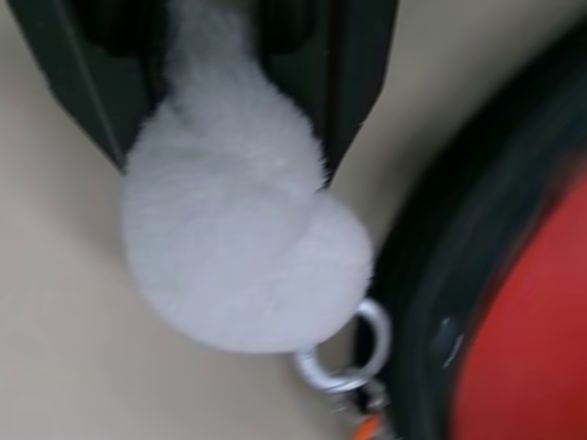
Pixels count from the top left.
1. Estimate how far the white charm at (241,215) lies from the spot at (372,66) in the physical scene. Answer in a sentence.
Between the spot at (372,66) and the white charm at (241,215), the distance is 0.9 inches.
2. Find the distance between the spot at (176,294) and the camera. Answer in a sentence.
The camera is separated from the spot at (176,294) by 2.8 inches.
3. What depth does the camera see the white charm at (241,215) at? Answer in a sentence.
The white charm at (241,215) lies at roughly 2.6 inches from the camera.
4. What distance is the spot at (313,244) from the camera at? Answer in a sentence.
The spot at (313,244) lies at roughly 2.9 inches from the camera.
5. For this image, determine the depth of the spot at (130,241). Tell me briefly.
The spot at (130,241) sits 2.8 inches from the camera.
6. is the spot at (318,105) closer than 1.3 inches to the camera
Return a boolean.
False
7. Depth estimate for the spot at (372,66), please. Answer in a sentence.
The distance from the camera to the spot at (372,66) comes out to 2.5 inches.
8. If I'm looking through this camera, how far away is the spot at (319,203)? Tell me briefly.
The spot at (319,203) is at a depth of 2.9 inches.
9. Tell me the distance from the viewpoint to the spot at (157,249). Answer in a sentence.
In camera coordinates, the spot at (157,249) has a depth of 2.7 inches.
